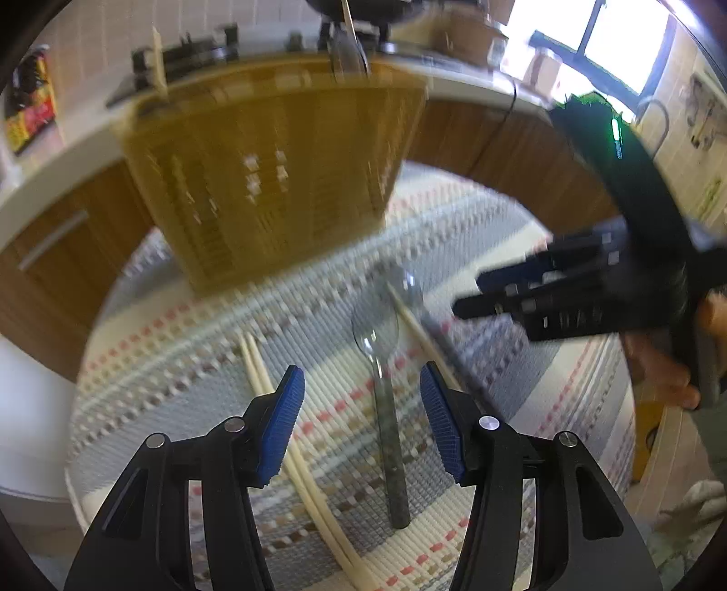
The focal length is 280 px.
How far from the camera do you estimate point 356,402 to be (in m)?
0.171

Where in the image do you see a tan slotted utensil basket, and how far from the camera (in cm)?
(273,173), 14.3 cm

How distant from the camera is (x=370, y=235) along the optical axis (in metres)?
0.246

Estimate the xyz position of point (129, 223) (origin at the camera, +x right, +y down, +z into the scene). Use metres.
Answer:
(-0.302, -0.100, 0.257)

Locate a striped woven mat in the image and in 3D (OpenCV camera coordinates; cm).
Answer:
(523,364), at (13.4, 5.3, 20.3)

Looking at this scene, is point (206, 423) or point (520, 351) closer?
point (206, 423)

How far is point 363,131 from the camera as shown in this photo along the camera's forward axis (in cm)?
14.9

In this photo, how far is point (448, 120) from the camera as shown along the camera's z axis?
0.511 metres

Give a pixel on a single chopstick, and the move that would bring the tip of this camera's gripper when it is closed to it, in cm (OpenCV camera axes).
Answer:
(418, 332), offset (4.1, -1.2, 7.4)

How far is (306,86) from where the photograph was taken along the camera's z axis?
4.10 inches

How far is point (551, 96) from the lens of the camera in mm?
820

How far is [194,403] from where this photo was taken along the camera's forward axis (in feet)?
0.493

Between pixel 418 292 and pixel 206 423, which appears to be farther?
pixel 418 292

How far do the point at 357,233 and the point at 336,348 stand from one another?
0.106 metres

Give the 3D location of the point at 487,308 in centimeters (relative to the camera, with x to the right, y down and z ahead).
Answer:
(7.9, 0.4, 16.6)

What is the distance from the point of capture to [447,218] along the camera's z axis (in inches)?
10.96

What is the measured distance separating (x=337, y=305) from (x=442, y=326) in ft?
0.269

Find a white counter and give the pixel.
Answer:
(59, 159)

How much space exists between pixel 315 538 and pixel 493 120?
873 millimetres

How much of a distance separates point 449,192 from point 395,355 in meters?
0.216
